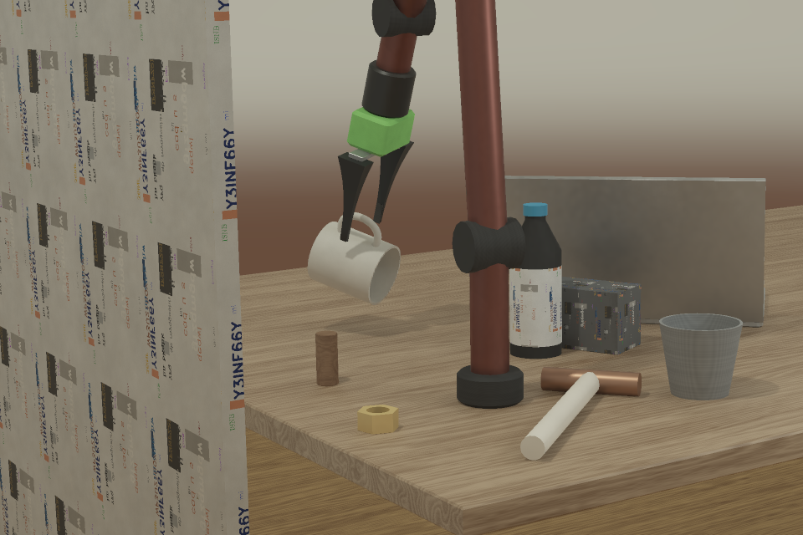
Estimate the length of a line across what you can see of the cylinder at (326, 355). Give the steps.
Real size ≈ 6.4 cm
Endpoints: (326, 331), (327, 385)
Apparent size = √((327 - 326)² + (385 - 331)²) = 54 px
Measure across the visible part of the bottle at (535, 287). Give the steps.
Real size ≈ 19.2 cm
Endpoints: (535, 202), (535, 358)
Apparent size = 358 - 202 = 156 px
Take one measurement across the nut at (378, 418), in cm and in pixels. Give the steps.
Real size ≈ 4.3 cm
Endpoints: (357, 421), (398, 417)
Apparent size = √((398 - 357)² + (421 - 417)²) = 41 px
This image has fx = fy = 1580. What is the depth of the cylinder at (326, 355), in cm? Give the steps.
Depth = focal length · real size / apparent size = 1580 · 6.4 / 54 = 187.3 cm
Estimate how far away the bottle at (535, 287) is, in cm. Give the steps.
Depth = focal length · real size / apparent size = 1580 · 19.2 / 156 = 194.5 cm
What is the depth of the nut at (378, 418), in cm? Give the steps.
Depth = focal length · real size / apparent size = 1580 · 4.3 / 41 = 165.7 cm
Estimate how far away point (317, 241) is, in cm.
206.0
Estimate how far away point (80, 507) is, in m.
1.569
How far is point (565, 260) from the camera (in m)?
2.108
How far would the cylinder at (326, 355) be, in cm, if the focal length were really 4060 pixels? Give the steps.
Depth = focal length · real size / apparent size = 4060 · 6.4 / 54 = 481.2 cm
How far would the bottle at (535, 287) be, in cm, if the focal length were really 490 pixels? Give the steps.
Depth = focal length · real size / apparent size = 490 · 19.2 / 156 = 60.3 cm
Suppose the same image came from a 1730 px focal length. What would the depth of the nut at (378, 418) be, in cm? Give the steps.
Depth = focal length · real size / apparent size = 1730 · 4.3 / 41 = 181.4 cm
